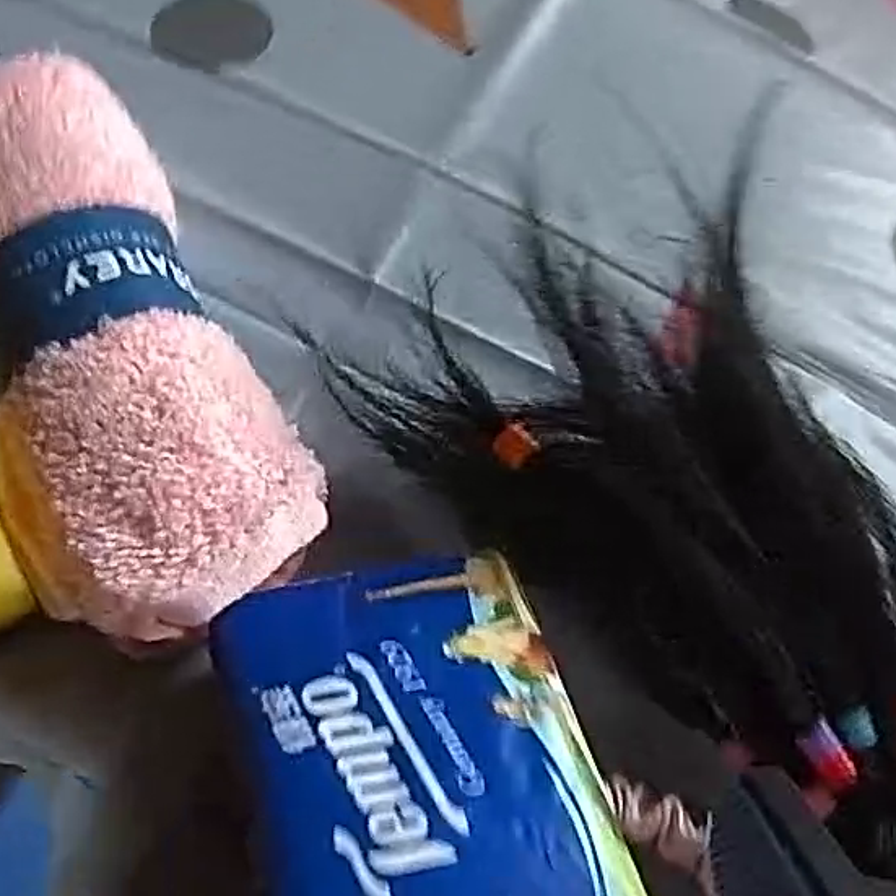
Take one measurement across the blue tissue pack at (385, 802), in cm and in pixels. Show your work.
Actual size ~ 4.9 cm
Endpoints: (260, 834), (588, 752)
Apparent size = sqrt((588 - 260)**2 + (834 - 752)**2) = 338 px
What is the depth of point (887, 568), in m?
0.160
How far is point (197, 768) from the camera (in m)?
0.174
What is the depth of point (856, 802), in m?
0.160
